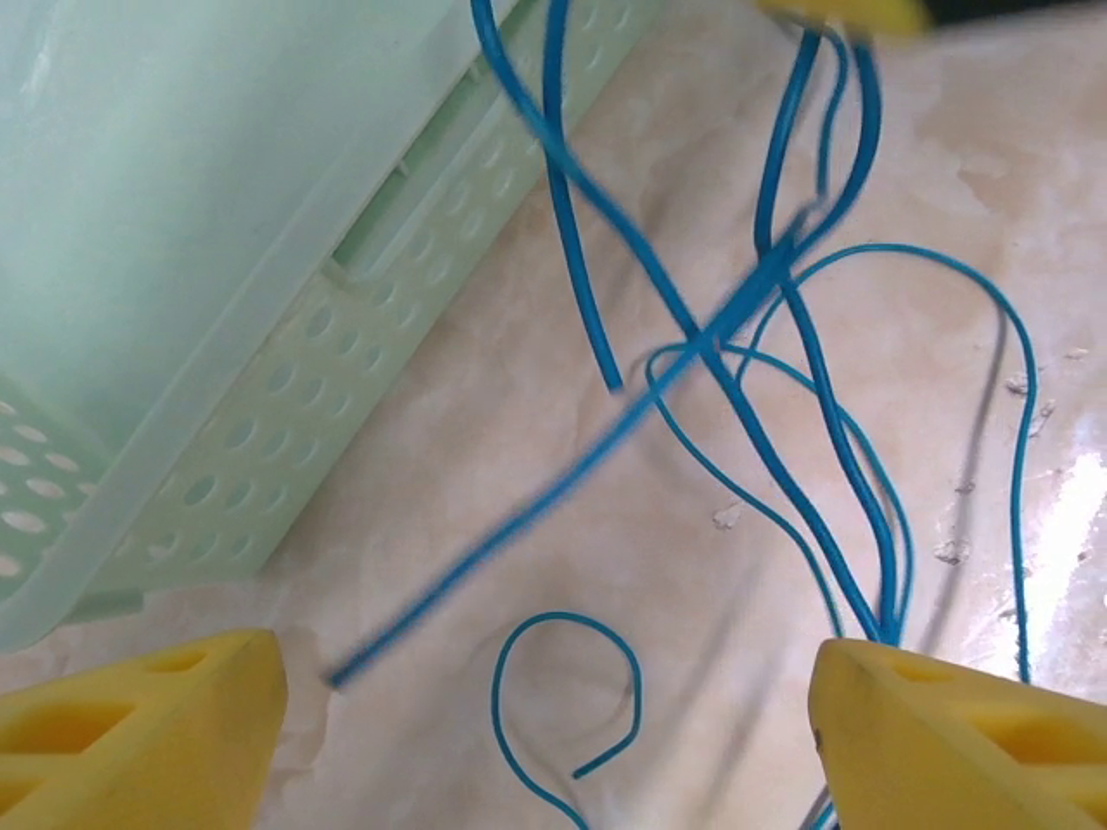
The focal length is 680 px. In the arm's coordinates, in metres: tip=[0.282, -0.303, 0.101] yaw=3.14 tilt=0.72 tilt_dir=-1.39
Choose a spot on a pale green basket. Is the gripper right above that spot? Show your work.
Pale green basket: pixel (101, 528)
Where the gripper would land: (598, 635)
Error right in the image ≈ -0.078 m
Error up in the image ≈ 0.020 m
Image right, in the arm's axes = (cos(yaw), sin(yaw)) = (cos(3.14), sin(3.14)) = (-1.000, 0.002)
Image up, in the arm's axes = (-sin(yaw), cos(yaw)) = (-0.002, -1.000)
Move = error right × image right + error up × image up = -0.078 × (-1.000, 0.002) + 0.020 × (-0.002, -1.000) = (0.078, -0.020) m
Target = tip + move = (0.282, -0.303) + (0.078, -0.020) = (0.360, -0.323) m
Length of the move = √(0.078² + (-0.020)²) = 0.081 m
Lined up (within 0.02 m)? 0.081 ≥ 0.02, so no
